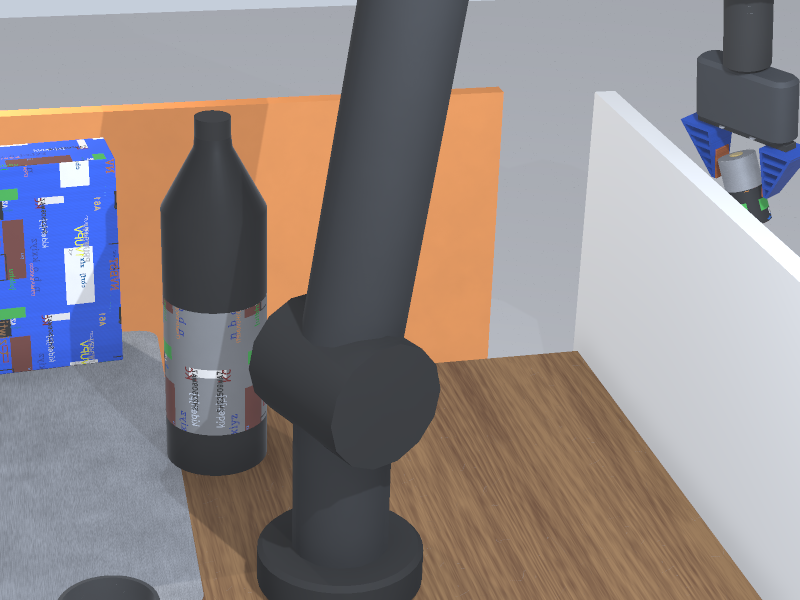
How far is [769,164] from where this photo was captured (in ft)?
4.793

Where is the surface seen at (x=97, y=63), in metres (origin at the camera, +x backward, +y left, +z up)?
(-5.394, 0.938, 0.733)

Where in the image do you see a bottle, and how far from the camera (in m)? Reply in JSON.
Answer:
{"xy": [213, 305], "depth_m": 1.429}

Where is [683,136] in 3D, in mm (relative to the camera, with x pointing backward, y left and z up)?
(-4961, -808, 466)

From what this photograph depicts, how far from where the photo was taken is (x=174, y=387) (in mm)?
1478

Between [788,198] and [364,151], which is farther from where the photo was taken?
[788,198]

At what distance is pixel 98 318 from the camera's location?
65.40 inches

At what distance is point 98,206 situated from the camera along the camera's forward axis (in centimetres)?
161.4

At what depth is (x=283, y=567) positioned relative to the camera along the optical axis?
1316 millimetres

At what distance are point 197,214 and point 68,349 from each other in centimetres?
32.7

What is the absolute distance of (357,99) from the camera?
3.919ft

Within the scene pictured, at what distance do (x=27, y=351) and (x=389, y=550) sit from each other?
1.596 ft

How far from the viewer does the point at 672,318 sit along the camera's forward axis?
1493 mm

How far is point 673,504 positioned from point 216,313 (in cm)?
42.0

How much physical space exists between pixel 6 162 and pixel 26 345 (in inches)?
7.13

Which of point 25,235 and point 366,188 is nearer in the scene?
point 366,188

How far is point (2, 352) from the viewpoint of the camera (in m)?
1.644

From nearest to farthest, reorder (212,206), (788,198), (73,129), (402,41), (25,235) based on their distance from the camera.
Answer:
(402,41) → (212,206) → (25,235) → (73,129) → (788,198)
